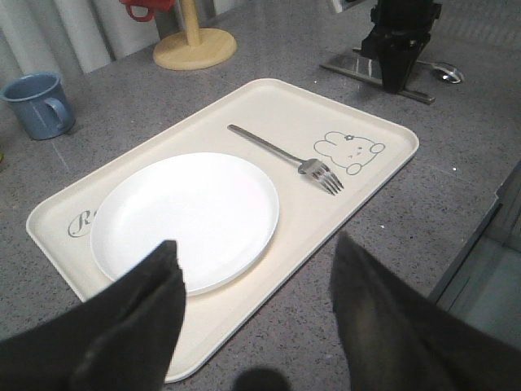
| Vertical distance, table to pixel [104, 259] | 0.6 in. |
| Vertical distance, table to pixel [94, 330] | 9.3 in. |
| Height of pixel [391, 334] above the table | 8.6 in. |
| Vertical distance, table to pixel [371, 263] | 8.5 in. |
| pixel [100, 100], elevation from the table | 0.0 in. |
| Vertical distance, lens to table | 11.8 in. |
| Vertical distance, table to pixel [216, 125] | 0.0 in. |
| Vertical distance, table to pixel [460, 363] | 9.1 in. |
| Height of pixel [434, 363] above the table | 9.0 in. |
